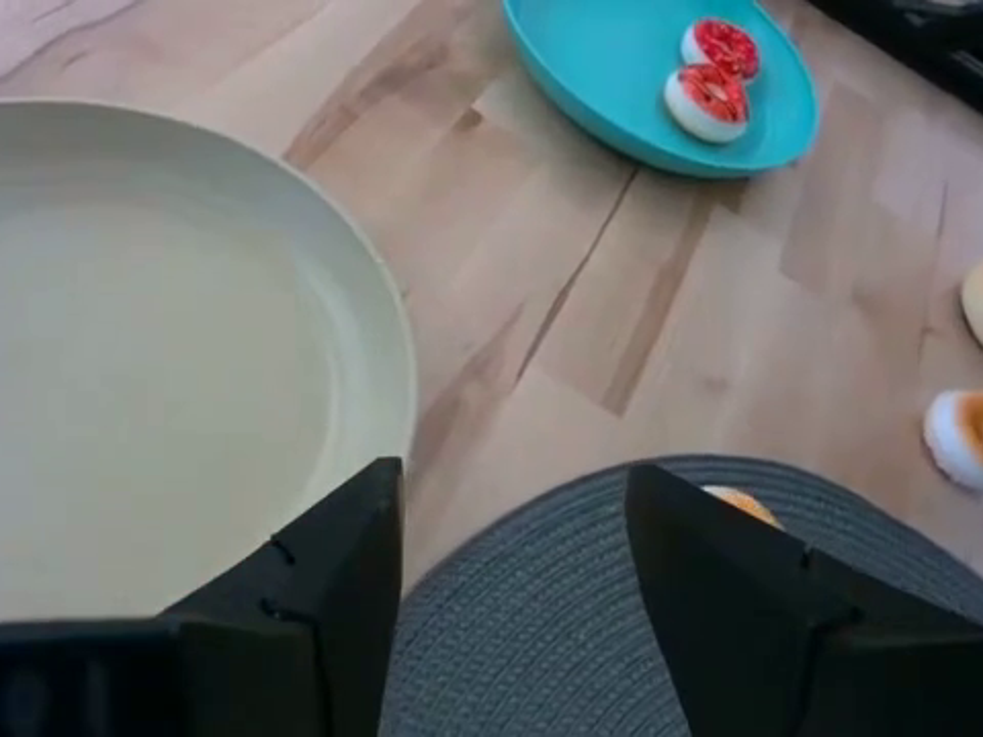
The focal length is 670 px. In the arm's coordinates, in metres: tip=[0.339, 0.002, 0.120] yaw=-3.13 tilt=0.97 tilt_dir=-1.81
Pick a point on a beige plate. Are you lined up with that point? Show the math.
Beige plate: pixel (111, 349)
Where the gripper would land if lowered straight down: (366, 633)
Offset right in the image: about -0.092 m
Offset up in the image: about 0.081 m
Image right, in the arm's axes = (cos(yaw), sin(yaw)) = (cos(-3.13), sin(-3.13)) = (-1.000, -0.012)
Image up, in the arm's axes = (-sin(yaw), cos(yaw)) = (0.012, -1.000)
Move = offset right * image right + offset up * image up = -0.092 * (-1.000, -0.012) + 0.081 * (0.012, -1.000) = (0.093, -0.080) m
Target = tip + move = (0.339, 0.002) + (0.093, -0.080) = (0.432, -0.078) m
Distance to move = sqrt(0.093^2 + (-0.080)^2) = 0.123 m
Lined up (within 0.02 m)? 0.123 >= 0.02, so no
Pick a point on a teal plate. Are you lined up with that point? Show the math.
Teal plate: pixel (596, 44)
Where the gripper would land if lowered straight down: (366, 633)
Offset right in the image: about 0.101 m
Offset up in the image: about 0.325 m
Image right, in the arm's axes = (cos(yaw), sin(yaw)) = (cos(-3.13), sin(-3.13)) = (-1.000, -0.012)
Image up, in the arm's axes = (-sin(yaw), cos(yaw)) = (0.012, -1.000)
Move = offset right * image right + offset up * image up = 0.101 * (-1.000, -0.012) + 0.325 * (0.012, -1.000) = (-0.097, -0.326) m
Target = tip + move = (0.339, 0.002) + (-0.097, -0.326) = (0.242, -0.324) m
Distance to move = sqrt((-0.097)^2 + (-0.326)^2) = 0.340 m
Lined up (within 0.02 m)? 0.340 >= 0.02, so no
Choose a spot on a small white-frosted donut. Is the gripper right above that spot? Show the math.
Small white-frosted donut: pixel (979, 451)
Where the gripper would land if lowered straight down: (366, 633)
Offset right in the image: about 0.272 m
Offset up in the image: about 0.093 m
Image right, in the arm's axes = (cos(yaw), sin(yaw)) = (cos(-3.13), sin(-3.13)) = (-1.000, -0.012)
Image up, in the arm's axes = (-sin(yaw), cos(yaw)) = (0.012, -1.000)
Move = offset right * image right + offset up * image up = 0.272 * (-1.000, -0.012) + 0.093 * (0.012, -1.000) = (-0.271, -0.096) m
Target = tip + move = (0.339, 0.002) + (-0.271, -0.096) = (0.068, -0.094) m
Distance to move = sqrt((-0.271)^2 + (-0.096)^2) = 0.288 m
Lined up (within 0.02 m)? 0.288 >= 0.02, so no
